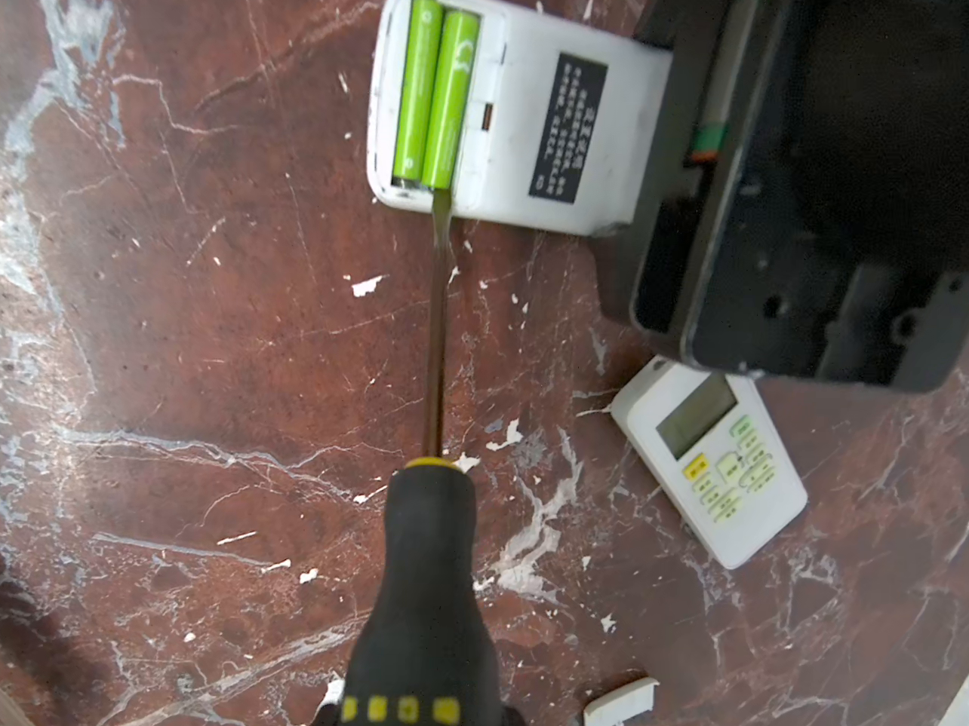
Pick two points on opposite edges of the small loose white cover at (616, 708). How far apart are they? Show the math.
Real size ≈ 4.8 cm
Endpoints: (584, 725), (653, 691)
Size in pixels = √((653 - 584)² + (725 - 691)²) = 77 px
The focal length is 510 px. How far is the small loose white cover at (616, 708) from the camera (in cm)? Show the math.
Depth = focal length × real size / size in pixels = 510 × 4.8 / 77 = 31.8 cm
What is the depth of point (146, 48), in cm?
14.0
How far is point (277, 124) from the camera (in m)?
0.15
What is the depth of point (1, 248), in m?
0.15
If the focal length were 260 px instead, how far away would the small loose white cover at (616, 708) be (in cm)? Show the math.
Depth = focal length × real size / size in pixels = 260 × 4.8 / 77 = 16.2 cm
